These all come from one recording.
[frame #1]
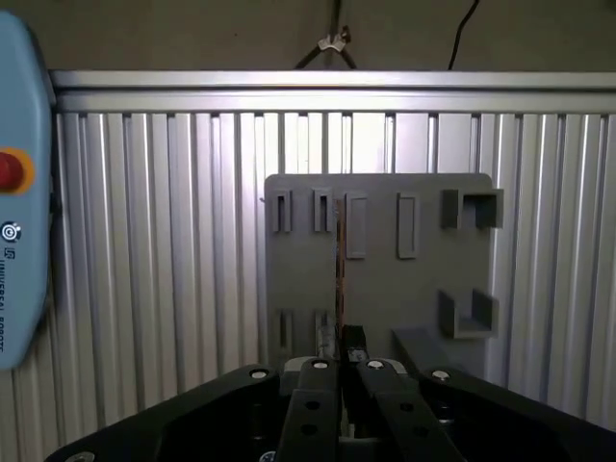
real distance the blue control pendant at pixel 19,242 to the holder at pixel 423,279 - 0.35 meters
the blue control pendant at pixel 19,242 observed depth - 0.31 meters
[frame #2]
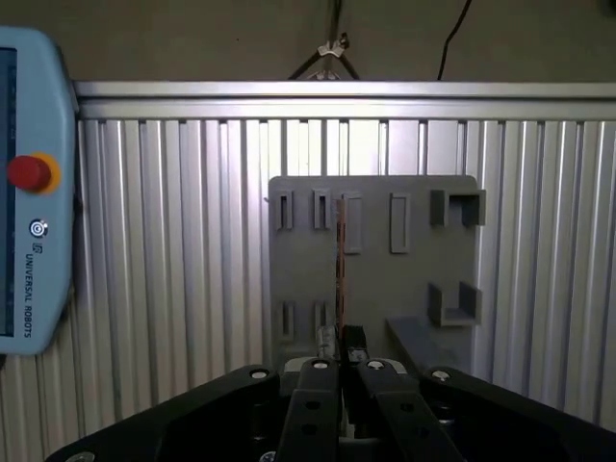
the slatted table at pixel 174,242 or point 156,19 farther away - point 156,19
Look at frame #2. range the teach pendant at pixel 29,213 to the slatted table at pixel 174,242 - 0.13 meters
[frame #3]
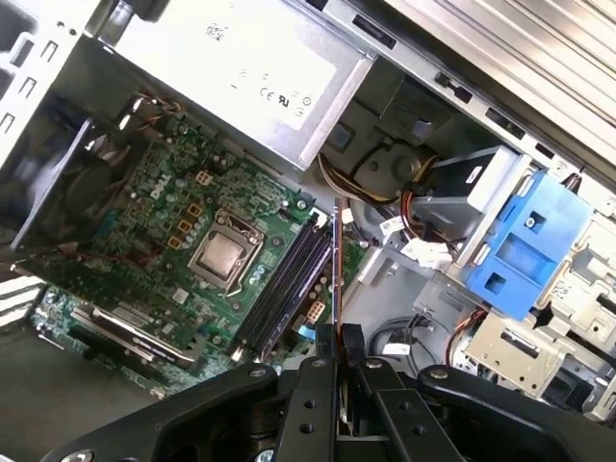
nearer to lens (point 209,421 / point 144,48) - point 209,421
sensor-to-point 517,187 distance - 0.23 meters
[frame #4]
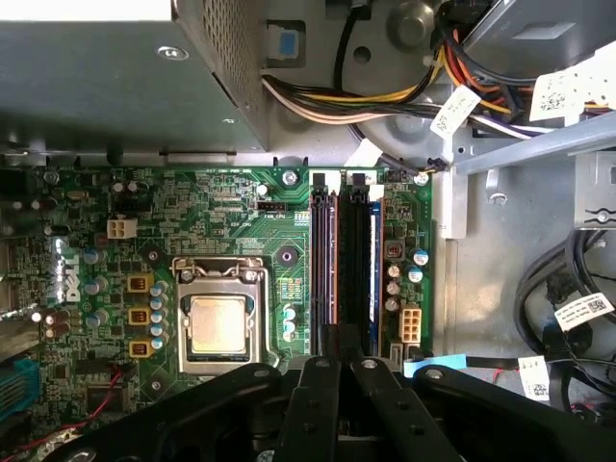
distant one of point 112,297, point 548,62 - point 112,297
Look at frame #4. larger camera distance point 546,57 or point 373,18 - point 373,18
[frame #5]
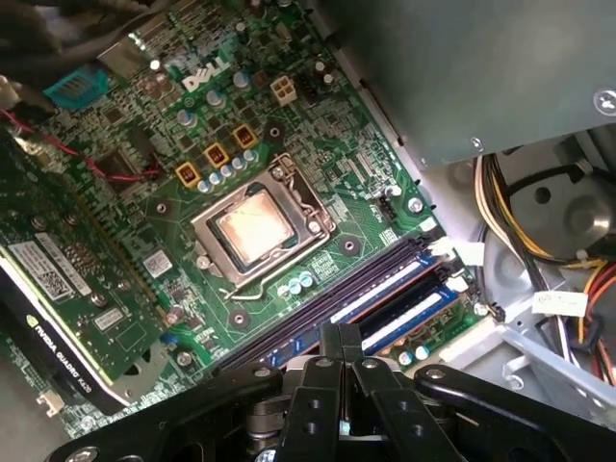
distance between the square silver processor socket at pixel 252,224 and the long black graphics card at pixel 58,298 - 0.10 meters
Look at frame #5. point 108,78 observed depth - 0.20 meters
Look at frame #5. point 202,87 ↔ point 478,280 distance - 0.19 meters
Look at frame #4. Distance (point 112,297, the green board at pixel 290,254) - 0.10 meters
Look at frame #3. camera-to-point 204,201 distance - 0.36 meters
